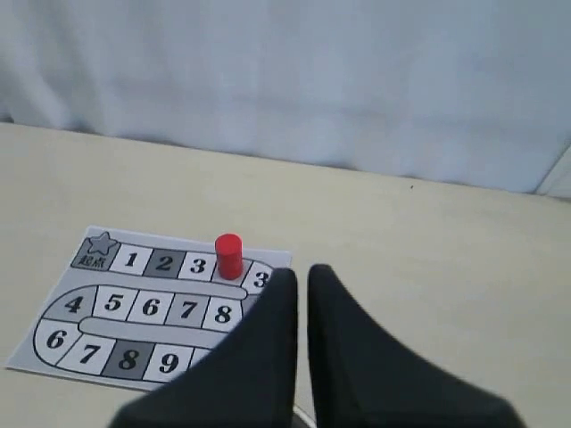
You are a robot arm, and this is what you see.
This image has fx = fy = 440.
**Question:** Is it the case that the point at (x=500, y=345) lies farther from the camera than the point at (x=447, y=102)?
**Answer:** nope

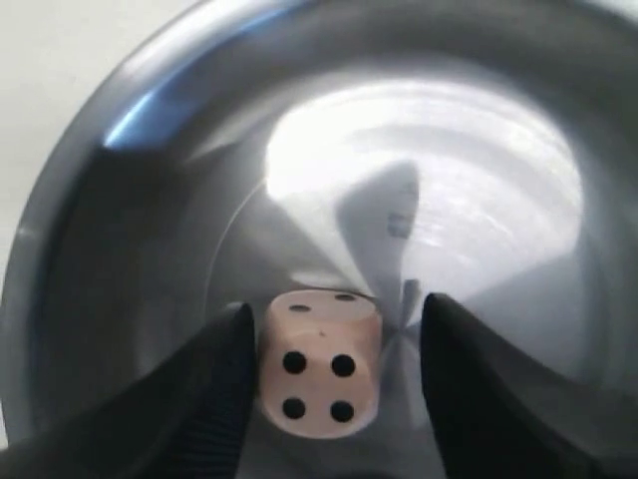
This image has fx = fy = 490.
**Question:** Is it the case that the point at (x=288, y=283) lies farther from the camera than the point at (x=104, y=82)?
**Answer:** yep

